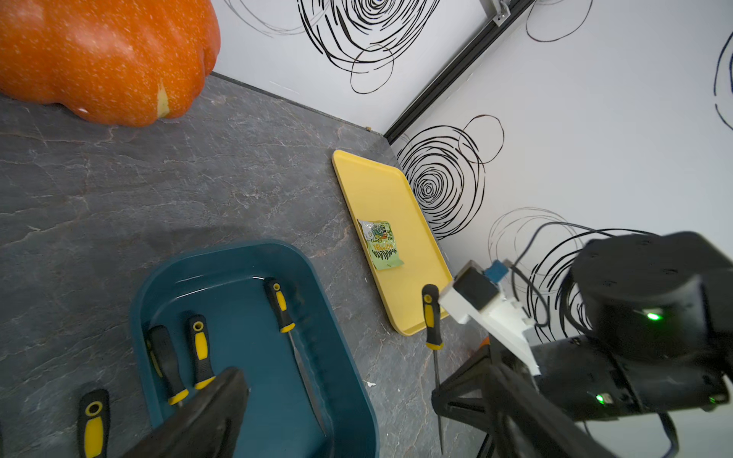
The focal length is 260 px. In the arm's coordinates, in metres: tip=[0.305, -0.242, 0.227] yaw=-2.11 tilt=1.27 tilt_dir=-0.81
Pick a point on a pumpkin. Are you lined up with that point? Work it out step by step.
Pumpkin: at (120, 59)
Spot straight below the gripper: (198, 426)
Error right in the image ≈ -0.176 m
Error up in the image ≈ 0.224 m
Image right, in the arm's axes = (cos(yaw), sin(yaw)) = (cos(-2.11), sin(-2.11)) = (-0.513, -0.858)
Image up, in the arm's axes = (-sin(yaw), cos(yaw)) = (0.858, -0.513)
Move = error right · image right + error up · image up = -0.176 · (-0.513, -0.858) + 0.224 · (0.858, -0.513) = (0.282, 0.036) m
Target = tip + move = (0.305, -0.242) + (0.282, 0.036) = (0.587, -0.206) m
Length of the move = √(0.282² + 0.036²) = 0.284 m
Lined up (within 0.02 m)? 0.284 ≥ 0.02, so no
